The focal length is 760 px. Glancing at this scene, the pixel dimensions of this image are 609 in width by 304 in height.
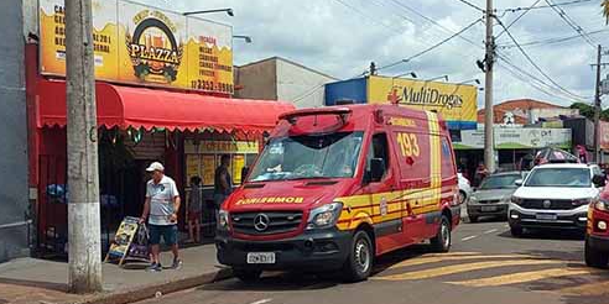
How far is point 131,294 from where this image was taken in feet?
33.4

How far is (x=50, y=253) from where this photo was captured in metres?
13.5

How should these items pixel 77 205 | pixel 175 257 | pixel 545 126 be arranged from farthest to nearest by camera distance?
pixel 545 126
pixel 175 257
pixel 77 205

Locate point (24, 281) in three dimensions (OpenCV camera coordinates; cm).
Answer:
(-401, 186, 1092)

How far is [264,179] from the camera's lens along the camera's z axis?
11.3 metres

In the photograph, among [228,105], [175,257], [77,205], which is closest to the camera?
[77,205]

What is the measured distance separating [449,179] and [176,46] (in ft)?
21.5

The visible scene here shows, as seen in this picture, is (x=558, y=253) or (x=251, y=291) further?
(x=558, y=253)

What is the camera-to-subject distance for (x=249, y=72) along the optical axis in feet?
88.6

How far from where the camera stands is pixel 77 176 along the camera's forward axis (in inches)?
394

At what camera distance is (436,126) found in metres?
14.3

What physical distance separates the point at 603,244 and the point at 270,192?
16.2 ft

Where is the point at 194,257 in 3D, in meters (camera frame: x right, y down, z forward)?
(-1.93, 1.87, 13.36)

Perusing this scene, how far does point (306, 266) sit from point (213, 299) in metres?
1.29

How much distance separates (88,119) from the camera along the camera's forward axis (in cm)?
1011

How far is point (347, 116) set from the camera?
11508 mm

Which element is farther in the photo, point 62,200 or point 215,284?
point 62,200

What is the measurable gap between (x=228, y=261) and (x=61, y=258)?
411 cm

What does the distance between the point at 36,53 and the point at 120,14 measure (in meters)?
2.49

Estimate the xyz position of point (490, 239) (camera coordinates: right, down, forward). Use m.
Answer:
(4.06, 1.90, 16.37)

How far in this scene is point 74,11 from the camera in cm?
1000

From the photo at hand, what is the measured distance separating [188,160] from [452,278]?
7.66 metres

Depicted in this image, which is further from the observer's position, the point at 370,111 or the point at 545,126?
the point at 545,126
